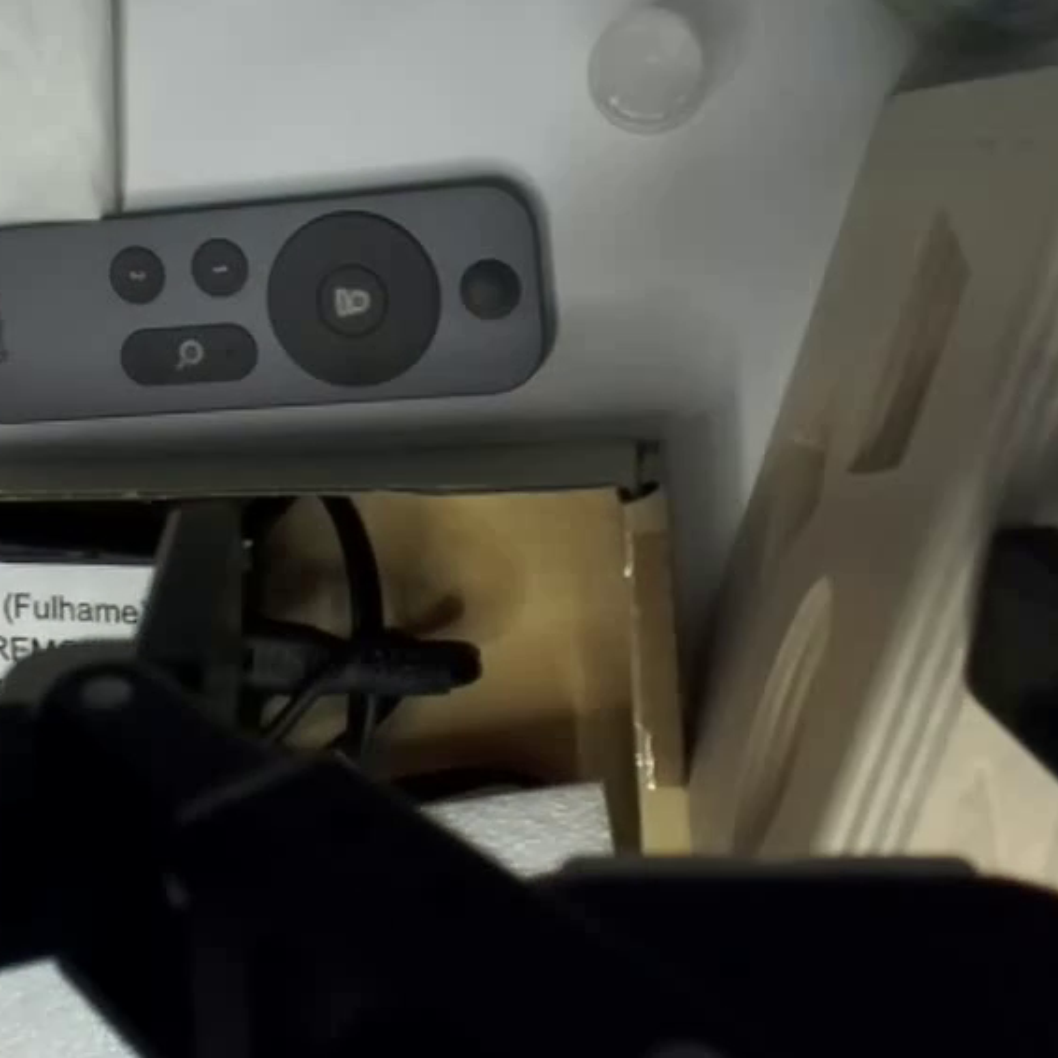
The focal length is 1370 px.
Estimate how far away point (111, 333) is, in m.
0.318
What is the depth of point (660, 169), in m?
0.291
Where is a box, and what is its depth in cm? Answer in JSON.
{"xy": [518, 528], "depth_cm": 30.5}
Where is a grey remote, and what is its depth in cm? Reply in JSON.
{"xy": [369, 294], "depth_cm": 30.3}
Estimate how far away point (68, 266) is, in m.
0.317
